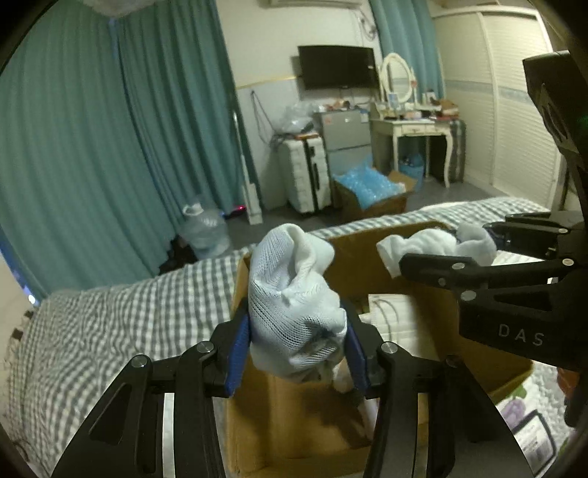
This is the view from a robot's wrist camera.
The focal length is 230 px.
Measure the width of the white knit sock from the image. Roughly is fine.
4 cm
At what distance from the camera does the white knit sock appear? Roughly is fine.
10 cm
